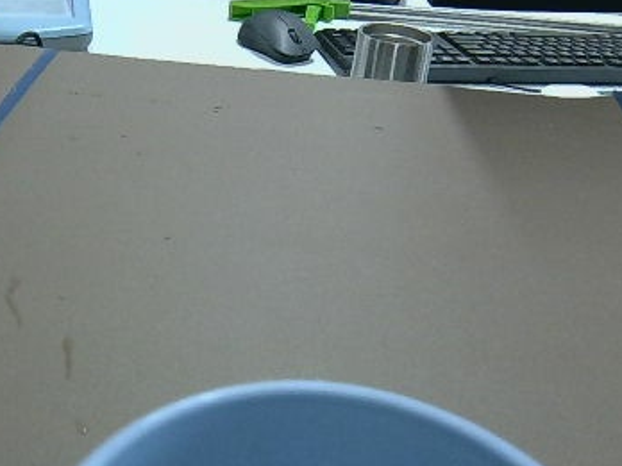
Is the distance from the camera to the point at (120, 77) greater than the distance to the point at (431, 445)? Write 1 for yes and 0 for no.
1
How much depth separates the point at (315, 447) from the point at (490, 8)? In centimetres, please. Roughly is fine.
53
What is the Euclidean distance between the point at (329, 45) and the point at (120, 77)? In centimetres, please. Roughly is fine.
44
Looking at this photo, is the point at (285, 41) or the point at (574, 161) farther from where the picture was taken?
point at (285, 41)
